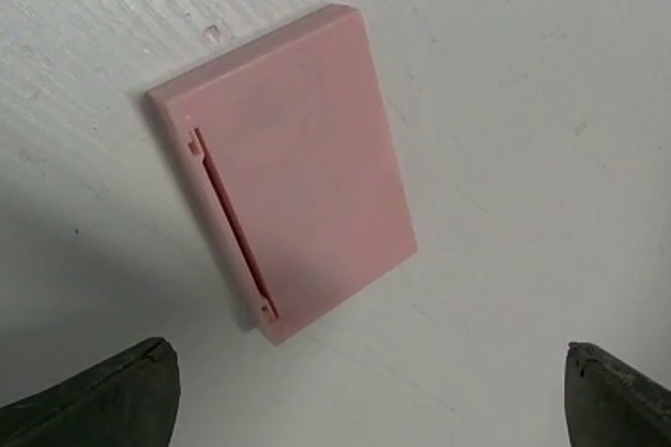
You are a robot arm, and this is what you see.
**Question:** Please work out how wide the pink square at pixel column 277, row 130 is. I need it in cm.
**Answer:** roughly 5.2 cm

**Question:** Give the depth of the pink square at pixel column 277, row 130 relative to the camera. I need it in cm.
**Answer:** roughly 16.2 cm

